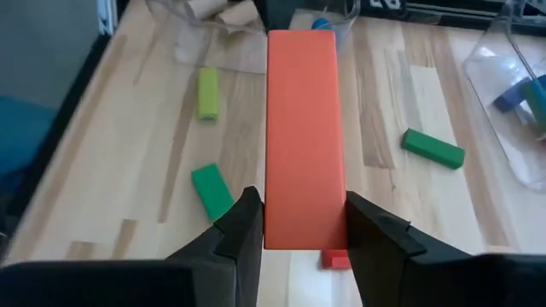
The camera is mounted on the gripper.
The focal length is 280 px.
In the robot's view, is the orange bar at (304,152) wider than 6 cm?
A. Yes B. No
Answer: B
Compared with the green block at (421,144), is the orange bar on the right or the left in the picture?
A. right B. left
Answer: B
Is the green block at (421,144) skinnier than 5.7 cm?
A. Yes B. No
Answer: A
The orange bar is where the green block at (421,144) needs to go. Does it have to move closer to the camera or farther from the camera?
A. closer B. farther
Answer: A
